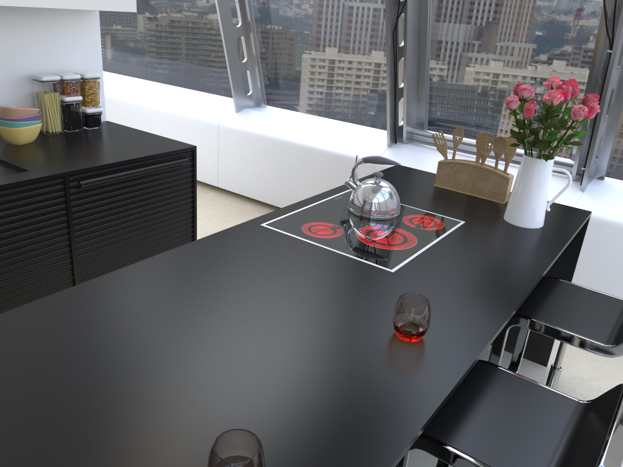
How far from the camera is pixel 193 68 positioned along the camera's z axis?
5.37 metres

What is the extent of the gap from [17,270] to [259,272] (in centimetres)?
134

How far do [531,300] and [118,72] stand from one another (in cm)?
552

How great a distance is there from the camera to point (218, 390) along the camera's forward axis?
118 cm

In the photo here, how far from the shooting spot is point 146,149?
116 inches

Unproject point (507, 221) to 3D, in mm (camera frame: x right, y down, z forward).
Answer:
(819, -51, 2305)

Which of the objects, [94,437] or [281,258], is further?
[281,258]

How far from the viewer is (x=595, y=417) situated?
130 cm

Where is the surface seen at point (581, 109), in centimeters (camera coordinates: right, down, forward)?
(95, -44, 195)

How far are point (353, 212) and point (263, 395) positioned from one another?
1.20 metres

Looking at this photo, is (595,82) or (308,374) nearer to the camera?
(308,374)

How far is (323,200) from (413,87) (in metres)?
1.92

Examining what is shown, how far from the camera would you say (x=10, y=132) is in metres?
2.76

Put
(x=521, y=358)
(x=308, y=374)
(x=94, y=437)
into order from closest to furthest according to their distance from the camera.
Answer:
(x=94, y=437) → (x=308, y=374) → (x=521, y=358)

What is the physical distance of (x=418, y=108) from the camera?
13.4 ft

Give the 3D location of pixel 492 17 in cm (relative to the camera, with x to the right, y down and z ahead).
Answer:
(114, -136, 346)

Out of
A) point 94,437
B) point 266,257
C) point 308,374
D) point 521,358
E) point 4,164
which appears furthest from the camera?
point 4,164

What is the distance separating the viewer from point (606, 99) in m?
3.06

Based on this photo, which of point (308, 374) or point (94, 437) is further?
point (308, 374)

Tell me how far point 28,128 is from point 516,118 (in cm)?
233

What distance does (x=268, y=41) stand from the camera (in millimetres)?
4634

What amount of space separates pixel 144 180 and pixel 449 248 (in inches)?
64.8

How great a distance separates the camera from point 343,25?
162 inches
